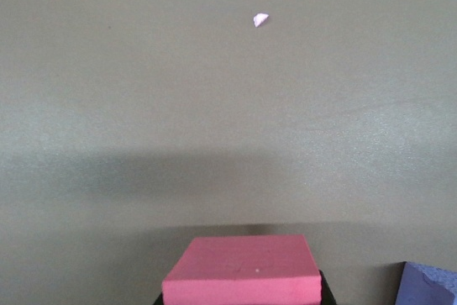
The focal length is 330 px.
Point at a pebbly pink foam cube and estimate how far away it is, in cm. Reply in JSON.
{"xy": [241, 295], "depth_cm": 11.8}
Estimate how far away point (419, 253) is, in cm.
22.5
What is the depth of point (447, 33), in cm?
22.2
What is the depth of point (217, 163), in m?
0.22
